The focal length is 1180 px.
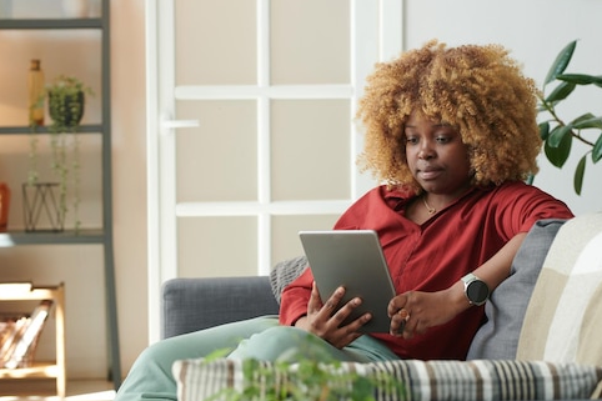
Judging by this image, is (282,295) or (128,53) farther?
(128,53)

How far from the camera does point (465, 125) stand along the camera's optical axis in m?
2.54

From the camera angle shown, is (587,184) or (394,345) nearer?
(394,345)

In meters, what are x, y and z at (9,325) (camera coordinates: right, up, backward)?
(-1.15, -0.49, -4.67)

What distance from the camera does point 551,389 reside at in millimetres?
1625

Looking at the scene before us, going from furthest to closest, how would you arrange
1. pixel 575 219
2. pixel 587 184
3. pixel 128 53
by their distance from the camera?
pixel 128 53
pixel 587 184
pixel 575 219

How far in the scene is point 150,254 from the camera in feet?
13.7

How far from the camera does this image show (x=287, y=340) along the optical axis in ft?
6.54

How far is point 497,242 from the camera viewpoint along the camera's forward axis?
8.15 ft

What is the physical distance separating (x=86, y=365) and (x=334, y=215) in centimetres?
146

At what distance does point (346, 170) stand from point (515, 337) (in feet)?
6.93

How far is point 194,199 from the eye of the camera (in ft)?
13.8

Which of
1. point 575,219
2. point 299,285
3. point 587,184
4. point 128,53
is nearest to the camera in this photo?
point 575,219

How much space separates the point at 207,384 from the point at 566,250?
828 mm

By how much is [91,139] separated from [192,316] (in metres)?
2.27

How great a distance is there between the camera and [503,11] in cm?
417

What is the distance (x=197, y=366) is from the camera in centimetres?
147

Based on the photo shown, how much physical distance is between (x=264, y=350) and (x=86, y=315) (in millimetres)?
3225

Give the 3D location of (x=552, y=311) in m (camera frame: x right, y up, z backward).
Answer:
(0.43, -0.19, -2.01)

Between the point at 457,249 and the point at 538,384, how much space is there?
2.80ft

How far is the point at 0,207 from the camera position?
478 centimetres

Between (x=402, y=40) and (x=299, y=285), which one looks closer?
(x=299, y=285)

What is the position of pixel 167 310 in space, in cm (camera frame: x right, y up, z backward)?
(-32, -27, -288)
